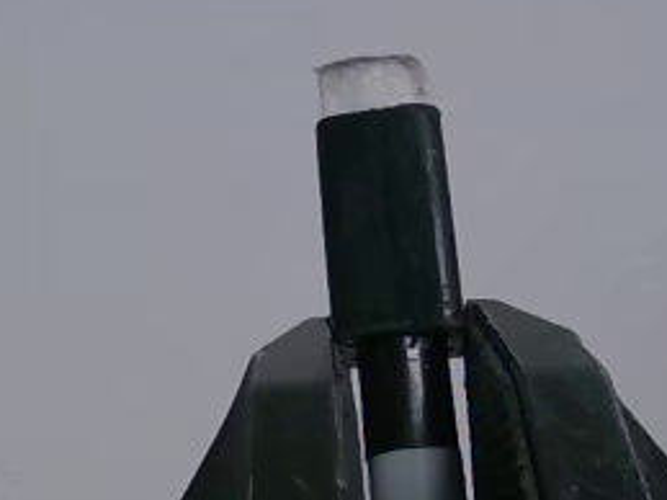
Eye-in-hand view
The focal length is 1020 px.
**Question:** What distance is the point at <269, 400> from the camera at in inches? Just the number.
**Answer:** 3.1

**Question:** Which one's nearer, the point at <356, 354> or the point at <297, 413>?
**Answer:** point at <297, 413>

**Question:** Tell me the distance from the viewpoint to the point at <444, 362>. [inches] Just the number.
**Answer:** 3.9

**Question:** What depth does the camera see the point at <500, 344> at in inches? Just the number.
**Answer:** 3.5

